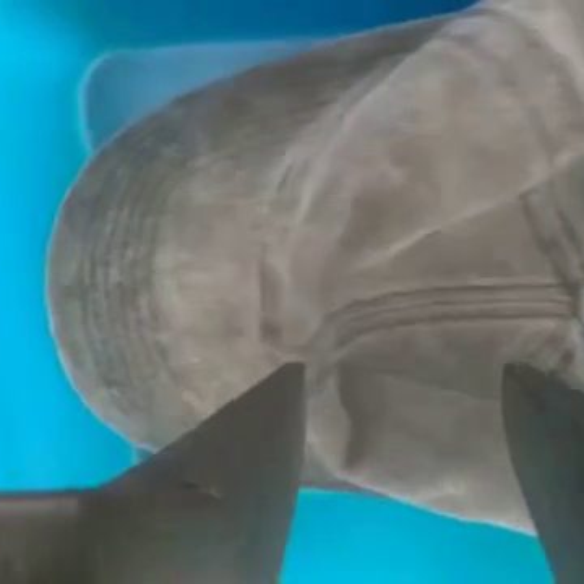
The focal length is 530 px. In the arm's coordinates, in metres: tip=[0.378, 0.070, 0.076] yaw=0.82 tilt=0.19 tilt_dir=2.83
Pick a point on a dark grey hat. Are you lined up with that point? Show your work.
Dark grey hat: at (380, 278)
Where the gripper would land: (410, 364)
Error right in the image: about -0.007 m
Error up in the image: about 0.021 m
Image right, in the arm's axes = (cos(yaw), sin(yaw)) = (cos(0.82), sin(0.82)) = (0.682, 0.731)
Image up, in the arm's axes = (-sin(yaw), cos(yaw)) = (-0.731, 0.682)
Move = error right * image right + error up * image up = -0.007 * (0.682, 0.731) + 0.021 * (-0.731, 0.682) = (-0.020, 0.009) m
Target = tip + move = (0.378, 0.070) + (-0.020, 0.009) = (0.358, 0.079) m
Distance to move = sqrt((-0.020)^2 + 0.009^2) = 0.022 m
Lined up (within 0.02 m)? 0.022 >= 0.02, so no
